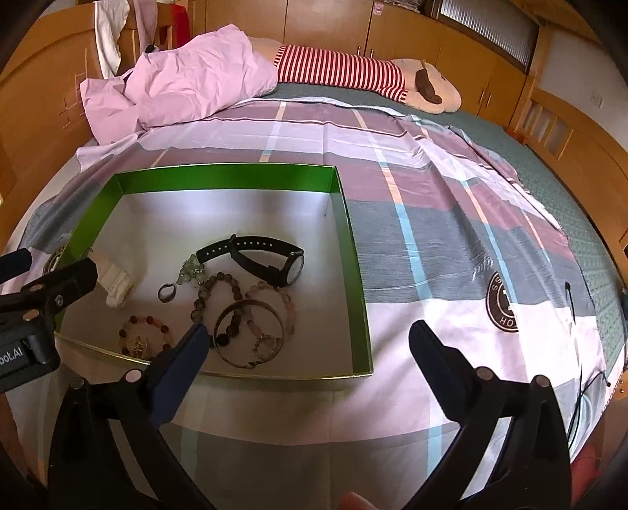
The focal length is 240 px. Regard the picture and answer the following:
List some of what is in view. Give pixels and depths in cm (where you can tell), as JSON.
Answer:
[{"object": "metal bangle", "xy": [249, 334]}, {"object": "checked sheet", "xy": [432, 204], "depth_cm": 34.1}]

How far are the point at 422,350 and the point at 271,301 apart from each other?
159 mm

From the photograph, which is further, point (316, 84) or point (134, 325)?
point (316, 84)

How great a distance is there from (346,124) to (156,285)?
510 millimetres

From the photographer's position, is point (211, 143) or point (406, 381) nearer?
point (406, 381)

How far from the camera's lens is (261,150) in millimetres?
394

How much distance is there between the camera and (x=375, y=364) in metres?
0.192

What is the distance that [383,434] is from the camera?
15.3cm

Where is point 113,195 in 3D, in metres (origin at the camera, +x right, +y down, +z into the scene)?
(-0.244, -0.075, 0.219)

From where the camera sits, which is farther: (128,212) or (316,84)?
(316,84)

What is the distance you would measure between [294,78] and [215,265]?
857 millimetres

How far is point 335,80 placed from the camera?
2.486 ft

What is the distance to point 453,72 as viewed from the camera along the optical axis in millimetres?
834

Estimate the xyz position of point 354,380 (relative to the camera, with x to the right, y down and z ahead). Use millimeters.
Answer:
(27, 76, 132)

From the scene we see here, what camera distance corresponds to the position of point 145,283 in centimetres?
21.4

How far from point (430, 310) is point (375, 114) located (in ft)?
1.911

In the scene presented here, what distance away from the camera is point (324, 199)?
0.275 m

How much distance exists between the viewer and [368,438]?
151mm
